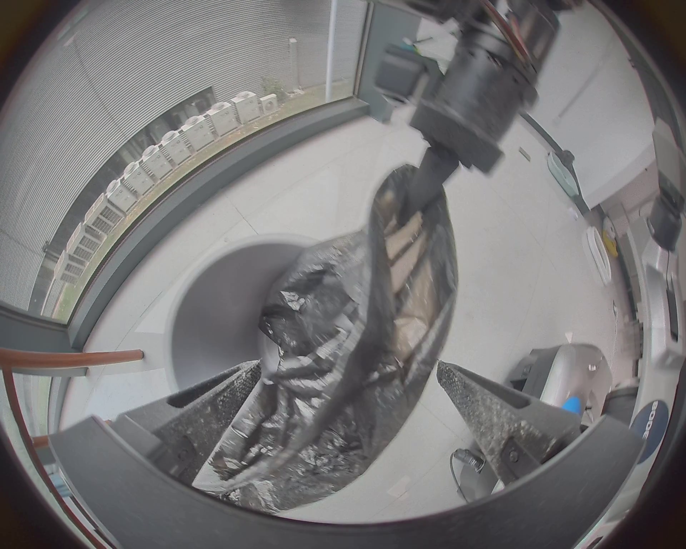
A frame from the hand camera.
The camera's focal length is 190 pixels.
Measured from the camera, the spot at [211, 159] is 0.425 m away.
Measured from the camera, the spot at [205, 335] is 0.161 m away.
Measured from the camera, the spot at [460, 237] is 0.496 m away.
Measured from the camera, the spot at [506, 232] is 0.534 m away.
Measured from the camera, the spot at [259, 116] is 0.430 m away.
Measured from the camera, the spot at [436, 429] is 0.339 m away.
